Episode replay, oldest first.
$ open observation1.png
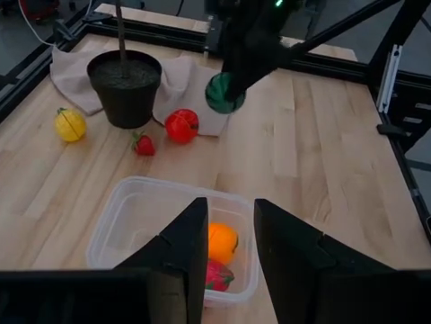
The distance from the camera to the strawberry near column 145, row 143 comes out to 0.473 meters.
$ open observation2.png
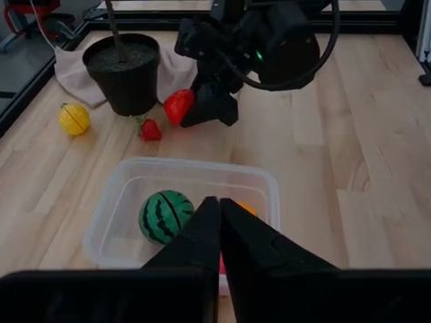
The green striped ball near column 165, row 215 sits 0.302 meters from the camera.
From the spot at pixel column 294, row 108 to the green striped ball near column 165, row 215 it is 0.311 meters.
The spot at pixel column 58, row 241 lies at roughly 0.340 meters from the camera.
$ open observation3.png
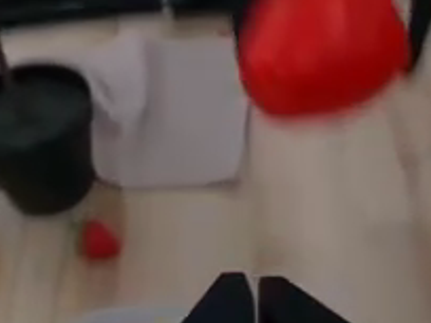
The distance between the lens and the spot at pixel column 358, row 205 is 0.588 meters.
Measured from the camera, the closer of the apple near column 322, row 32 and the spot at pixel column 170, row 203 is the apple near column 322, row 32.
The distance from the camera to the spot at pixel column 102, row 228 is 0.565 meters.
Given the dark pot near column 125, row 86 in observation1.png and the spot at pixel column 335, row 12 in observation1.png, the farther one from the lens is the spot at pixel column 335, row 12 in observation1.png.
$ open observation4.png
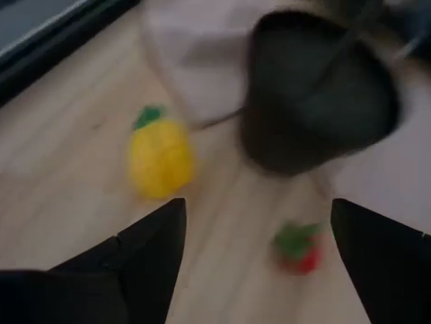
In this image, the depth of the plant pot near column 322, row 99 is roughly 0.190 meters.
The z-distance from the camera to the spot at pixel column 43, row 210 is 0.202 meters.
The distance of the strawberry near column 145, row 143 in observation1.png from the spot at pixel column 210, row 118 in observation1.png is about 0.151 meters.
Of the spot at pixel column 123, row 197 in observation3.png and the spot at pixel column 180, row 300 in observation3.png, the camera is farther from the spot at pixel column 123, row 197 in observation3.png.
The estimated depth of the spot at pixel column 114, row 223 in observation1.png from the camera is 0.331 meters.
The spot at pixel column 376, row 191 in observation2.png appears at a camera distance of 0.393 meters.
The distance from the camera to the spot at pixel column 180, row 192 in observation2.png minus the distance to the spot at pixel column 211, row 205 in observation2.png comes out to 0.243 meters.
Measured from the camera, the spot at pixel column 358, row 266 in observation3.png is 0.542 meters away.
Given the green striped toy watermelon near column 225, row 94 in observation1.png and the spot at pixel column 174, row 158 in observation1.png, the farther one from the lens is the spot at pixel column 174, row 158 in observation1.png.
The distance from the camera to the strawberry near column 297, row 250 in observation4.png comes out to 0.203 meters.
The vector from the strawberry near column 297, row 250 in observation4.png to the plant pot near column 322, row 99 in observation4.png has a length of 0.106 meters.
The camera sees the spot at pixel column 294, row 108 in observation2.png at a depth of 0.504 meters.
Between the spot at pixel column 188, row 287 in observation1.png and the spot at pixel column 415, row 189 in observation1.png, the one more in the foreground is the spot at pixel column 188, row 287 in observation1.png.
